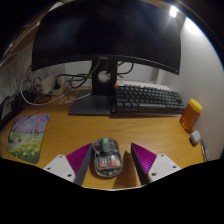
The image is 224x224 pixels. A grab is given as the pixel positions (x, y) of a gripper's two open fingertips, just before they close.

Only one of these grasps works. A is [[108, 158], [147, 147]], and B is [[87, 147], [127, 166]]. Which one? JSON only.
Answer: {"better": "B", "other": "finger_hits_object"}

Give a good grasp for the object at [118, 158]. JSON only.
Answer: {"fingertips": [[88, 160], [124, 156]]}

